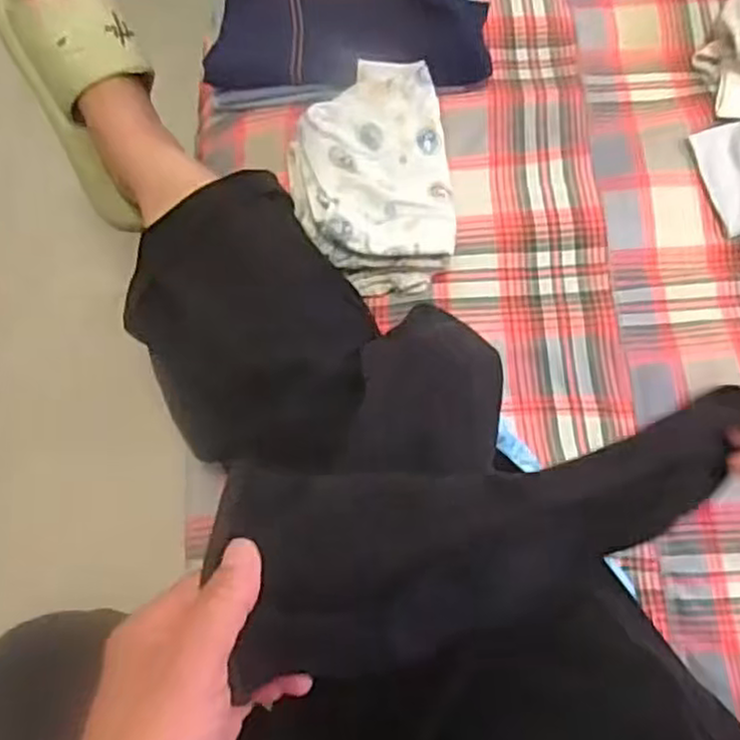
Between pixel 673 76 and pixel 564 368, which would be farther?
pixel 673 76

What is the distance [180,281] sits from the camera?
1.659 ft

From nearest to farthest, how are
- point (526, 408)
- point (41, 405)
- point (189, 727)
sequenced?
point (189, 727)
point (526, 408)
point (41, 405)

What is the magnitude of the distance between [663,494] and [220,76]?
0.489 m

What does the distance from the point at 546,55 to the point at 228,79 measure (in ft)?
0.896

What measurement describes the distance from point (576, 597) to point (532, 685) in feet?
0.158

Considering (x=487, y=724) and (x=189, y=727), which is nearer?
(x=189, y=727)

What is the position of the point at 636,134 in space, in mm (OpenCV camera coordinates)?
(212, -188, 559)

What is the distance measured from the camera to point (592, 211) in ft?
1.771

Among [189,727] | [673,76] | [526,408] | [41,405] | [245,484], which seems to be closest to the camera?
[189,727]

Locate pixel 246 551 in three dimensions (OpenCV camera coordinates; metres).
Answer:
(-0.050, 0.074, 0.294)

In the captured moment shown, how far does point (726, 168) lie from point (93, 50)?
523 millimetres

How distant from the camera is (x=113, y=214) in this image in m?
0.704

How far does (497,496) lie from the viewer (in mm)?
364

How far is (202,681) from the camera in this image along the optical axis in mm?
251

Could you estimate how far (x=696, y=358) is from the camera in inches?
19.56

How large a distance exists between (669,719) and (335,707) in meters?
0.166

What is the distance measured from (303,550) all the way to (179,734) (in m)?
0.110

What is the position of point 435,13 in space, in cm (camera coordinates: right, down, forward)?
(5.4, -29.2, 58.4)

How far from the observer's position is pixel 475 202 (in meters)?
0.555

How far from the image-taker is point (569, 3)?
624mm

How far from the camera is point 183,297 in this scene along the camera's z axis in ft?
1.621

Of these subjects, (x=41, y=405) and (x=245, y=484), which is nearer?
(x=245, y=484)
